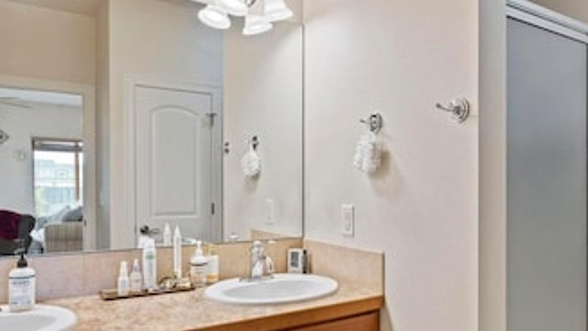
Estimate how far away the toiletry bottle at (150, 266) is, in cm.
172.2
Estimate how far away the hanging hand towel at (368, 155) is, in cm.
169.2
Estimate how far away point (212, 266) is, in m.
1.870
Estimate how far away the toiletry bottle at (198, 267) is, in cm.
182.0
